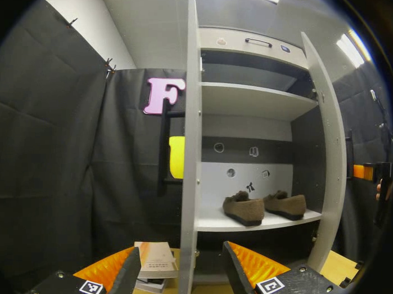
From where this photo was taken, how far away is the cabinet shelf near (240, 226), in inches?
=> 17 in
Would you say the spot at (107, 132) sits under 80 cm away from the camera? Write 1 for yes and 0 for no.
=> 0
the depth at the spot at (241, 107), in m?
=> 0.65 m
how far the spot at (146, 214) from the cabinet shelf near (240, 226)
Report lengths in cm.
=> 88 cm
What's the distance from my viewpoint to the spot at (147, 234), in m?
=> 1.10 m
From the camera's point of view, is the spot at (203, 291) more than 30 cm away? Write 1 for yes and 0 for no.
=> 1
